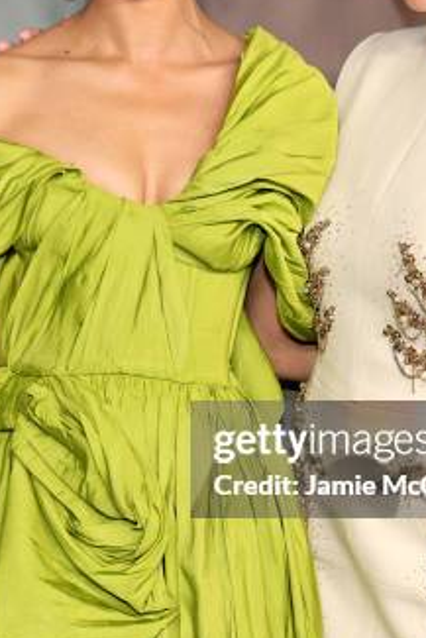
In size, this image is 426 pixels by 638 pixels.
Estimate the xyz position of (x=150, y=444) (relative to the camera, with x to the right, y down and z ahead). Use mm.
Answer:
(-72, 144, 2141)

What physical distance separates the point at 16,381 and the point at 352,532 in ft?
1.42

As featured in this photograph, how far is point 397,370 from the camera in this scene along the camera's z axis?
7.04ft

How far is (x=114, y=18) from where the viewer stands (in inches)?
91.9

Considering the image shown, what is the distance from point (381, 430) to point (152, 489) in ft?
0.93

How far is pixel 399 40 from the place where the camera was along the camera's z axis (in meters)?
2.37

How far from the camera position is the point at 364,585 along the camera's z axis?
220cm

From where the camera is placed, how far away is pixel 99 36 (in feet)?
7.69

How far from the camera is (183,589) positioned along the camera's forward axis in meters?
2.14

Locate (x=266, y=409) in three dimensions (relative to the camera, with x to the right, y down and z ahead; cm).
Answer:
(7, 11, 230)

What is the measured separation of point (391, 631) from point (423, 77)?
2.18 ft

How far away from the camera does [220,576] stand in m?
2.15

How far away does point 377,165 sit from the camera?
7.30ft

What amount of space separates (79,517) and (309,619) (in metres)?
0.32

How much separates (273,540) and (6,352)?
0.39m

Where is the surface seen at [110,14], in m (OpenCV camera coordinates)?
(-0.13, -0.38, 2.34)

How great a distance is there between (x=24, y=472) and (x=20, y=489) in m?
0.02

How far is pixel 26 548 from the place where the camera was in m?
2.10
